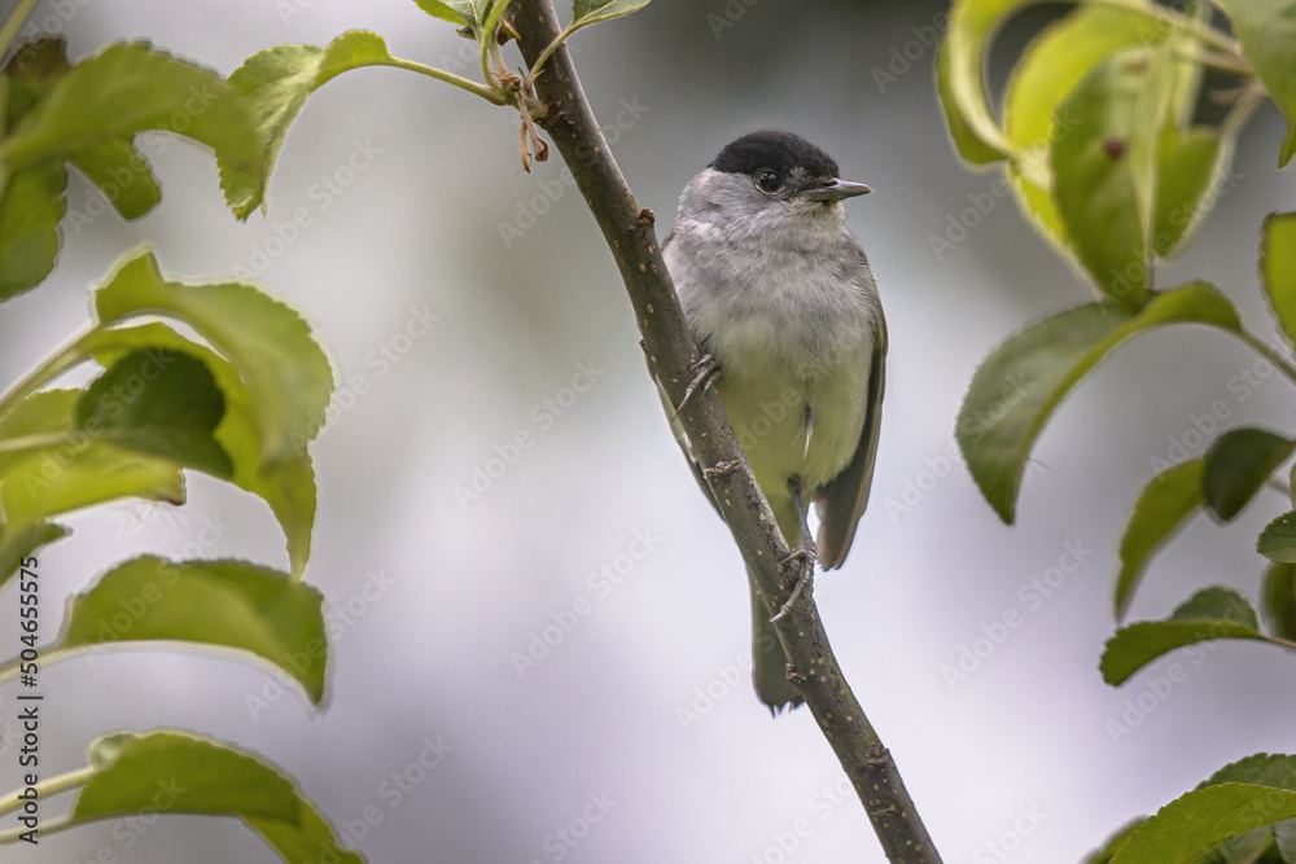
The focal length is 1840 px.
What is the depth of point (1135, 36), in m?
0.41
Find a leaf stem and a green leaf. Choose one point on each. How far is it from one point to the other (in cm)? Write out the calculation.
Leaf stem: at (455, 80), depth ≈ 39.7 cm
Green leaf: at (1053, 376), depth ≈ 39.5 cm
Offset across the image ≈ 14.3 cm
Depth offset = 39.7 − 39.5 = 0.2 cm
Straight-line distance = √(offset across the image² + depth offset²) = √(14.3² + 0.2²) = 14.3 cm
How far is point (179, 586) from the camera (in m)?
0.37
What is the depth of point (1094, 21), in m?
0.42
